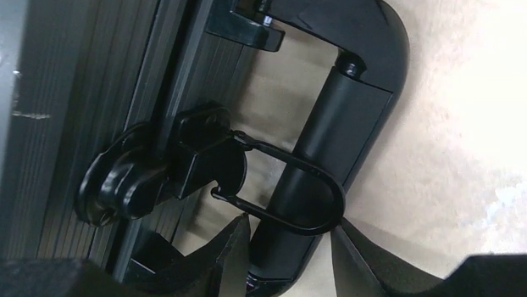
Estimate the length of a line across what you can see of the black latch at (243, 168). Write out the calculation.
Actual size ~ 7.2 cm
Edges: (94, 161), (327, 172)
Apparent size = sqrt((327 - 94)**2 + (172 - 161)**2) = 233 px
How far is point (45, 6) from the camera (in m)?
0.07
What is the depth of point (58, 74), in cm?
7.8
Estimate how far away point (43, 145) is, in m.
0.08
